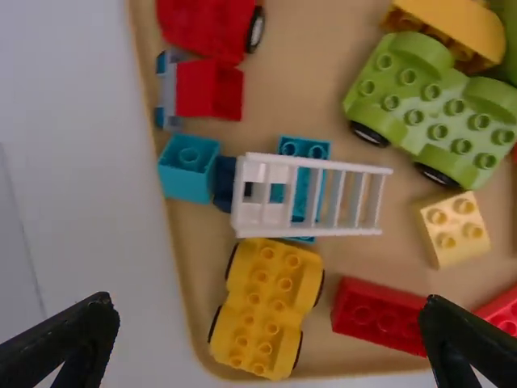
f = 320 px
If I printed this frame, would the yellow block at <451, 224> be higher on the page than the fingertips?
Yes.
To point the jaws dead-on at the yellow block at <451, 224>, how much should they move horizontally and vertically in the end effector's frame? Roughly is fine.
Aligning the claw with the yellow block at <451, 224> in the gripper frame takes 4 inches right and 1 inch down.
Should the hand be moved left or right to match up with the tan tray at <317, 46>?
I'm going with right.
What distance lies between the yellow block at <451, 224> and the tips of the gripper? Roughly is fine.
Roughly 6 inches.
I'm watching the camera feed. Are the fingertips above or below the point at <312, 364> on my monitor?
The fingertips appear above the point at <312, 364> in the picture.
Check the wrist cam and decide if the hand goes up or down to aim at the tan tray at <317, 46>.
Shift up, then it points at the tan tray at <317, 46>.
